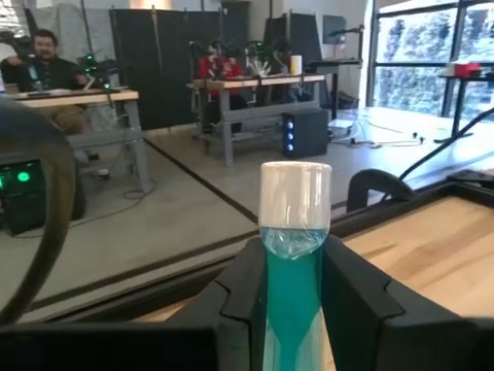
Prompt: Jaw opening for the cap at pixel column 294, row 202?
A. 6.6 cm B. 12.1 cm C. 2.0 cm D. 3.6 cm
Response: C

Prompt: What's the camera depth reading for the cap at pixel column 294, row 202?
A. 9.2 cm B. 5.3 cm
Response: A

